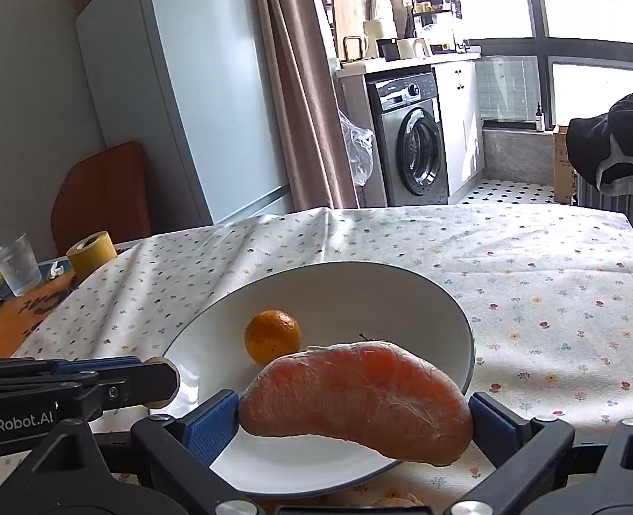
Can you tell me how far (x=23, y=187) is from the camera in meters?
1.06

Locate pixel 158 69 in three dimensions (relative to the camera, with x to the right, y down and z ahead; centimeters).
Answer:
(-41.9, -49.7, 91.3)

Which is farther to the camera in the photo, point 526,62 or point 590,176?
point 526,62

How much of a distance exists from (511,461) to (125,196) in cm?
119.7

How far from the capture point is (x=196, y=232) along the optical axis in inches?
23.59

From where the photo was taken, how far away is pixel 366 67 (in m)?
1.45

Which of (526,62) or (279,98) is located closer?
(279,98)

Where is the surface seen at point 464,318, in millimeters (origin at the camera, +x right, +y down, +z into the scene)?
(87, 35, 223)

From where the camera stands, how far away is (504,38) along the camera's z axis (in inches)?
84.56

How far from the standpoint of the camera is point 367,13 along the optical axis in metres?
2.17

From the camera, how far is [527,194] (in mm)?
2231

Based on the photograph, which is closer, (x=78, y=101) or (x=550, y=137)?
(x=78, y=101)

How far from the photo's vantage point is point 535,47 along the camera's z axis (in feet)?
6.67

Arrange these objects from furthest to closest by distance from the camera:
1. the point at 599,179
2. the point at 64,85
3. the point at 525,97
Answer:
the point at 525,97, the point at 64,85, the point at 599,179

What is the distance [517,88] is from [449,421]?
2.84 m

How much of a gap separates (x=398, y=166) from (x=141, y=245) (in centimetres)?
135.4

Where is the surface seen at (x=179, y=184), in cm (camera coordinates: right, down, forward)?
(-38.6, -20.9, 107.4)

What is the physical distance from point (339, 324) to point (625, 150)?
0.99m

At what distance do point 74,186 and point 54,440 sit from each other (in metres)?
1.35

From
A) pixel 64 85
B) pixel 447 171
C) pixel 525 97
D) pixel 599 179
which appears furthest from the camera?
pixel 525 97

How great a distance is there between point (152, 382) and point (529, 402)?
0.654ft

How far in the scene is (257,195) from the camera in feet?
3.93

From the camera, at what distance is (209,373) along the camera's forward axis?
0.884 ft
